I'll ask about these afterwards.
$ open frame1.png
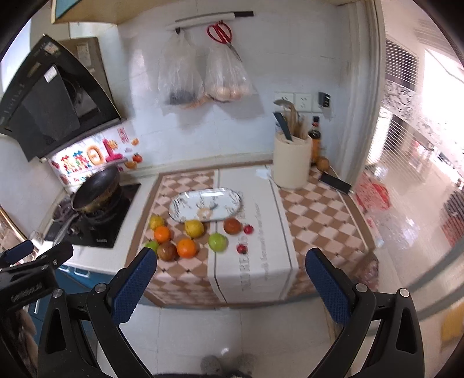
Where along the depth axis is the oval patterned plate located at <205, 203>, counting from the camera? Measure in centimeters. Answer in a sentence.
The oval patterned plate located at <205, 203> sits about 69.6 cm away.

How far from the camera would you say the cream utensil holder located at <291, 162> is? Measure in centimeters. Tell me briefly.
63.0 cm or so.

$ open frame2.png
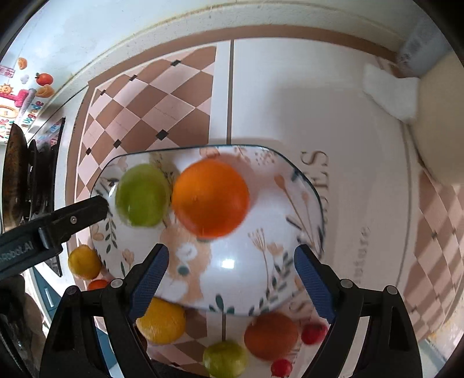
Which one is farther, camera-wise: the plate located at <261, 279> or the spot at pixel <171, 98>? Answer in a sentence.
The spot at pixel <171, 98> is further away.

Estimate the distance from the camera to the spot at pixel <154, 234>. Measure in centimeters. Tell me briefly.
18.9 cm from the camera.

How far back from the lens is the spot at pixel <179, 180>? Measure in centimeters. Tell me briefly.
Approximately 13.5 cm.

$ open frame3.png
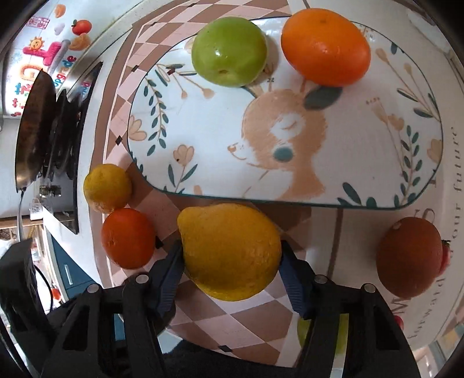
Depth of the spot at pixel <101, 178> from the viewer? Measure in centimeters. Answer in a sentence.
I'd say 14.4 cm.

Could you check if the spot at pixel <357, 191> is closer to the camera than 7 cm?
No

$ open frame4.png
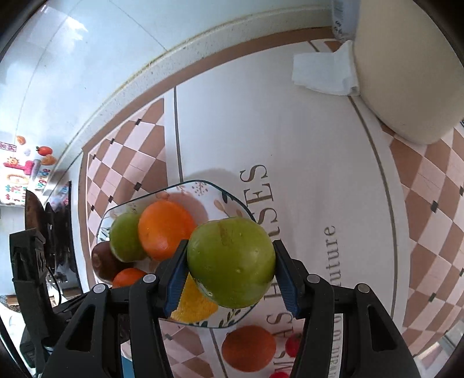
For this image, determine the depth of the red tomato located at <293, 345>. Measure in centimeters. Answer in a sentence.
It's roughly 12.7 cm from the lens.

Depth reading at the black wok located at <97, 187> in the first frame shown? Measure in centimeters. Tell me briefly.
Looks like 75.4 cm.

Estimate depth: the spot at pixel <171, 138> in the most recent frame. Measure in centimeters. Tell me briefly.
Approximately 23.0 cm.

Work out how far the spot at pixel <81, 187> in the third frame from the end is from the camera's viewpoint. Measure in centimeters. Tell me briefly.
Estimated at 23.3 cm.

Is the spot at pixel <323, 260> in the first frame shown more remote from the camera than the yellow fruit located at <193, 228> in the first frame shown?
No

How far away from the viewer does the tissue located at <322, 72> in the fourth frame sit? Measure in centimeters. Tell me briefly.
Roughly 15.3 cm.

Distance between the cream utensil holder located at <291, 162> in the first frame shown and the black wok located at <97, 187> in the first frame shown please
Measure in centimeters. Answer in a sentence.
It comes to 94.4 cm.

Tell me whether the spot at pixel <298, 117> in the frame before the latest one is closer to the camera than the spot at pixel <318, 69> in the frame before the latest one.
No

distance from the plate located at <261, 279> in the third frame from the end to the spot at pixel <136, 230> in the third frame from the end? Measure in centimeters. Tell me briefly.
roughly 15.4 cm

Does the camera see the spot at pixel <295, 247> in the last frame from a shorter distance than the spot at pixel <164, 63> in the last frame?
Yes

